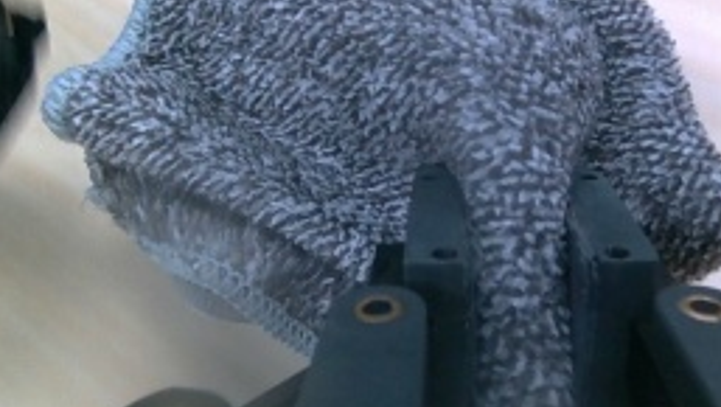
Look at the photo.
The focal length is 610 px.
In camera coordinates, the spot at (526,259) has a depth of 3.0 inches.
Looking through the camera, the spot at (357,35) is about 4.0 inches away.
Between the spot at (68,298) and the spot at (674,324), the one closer to the camera is the spot at (674,324).
The camera depth at the spot at (559,279) is 3.0 inches.
Along the camera's viewing axis, the spot at (352,357) is 2.5 inches out.
In camera coordinates, the spot at (638,183) has a depth of 3.6 inches.
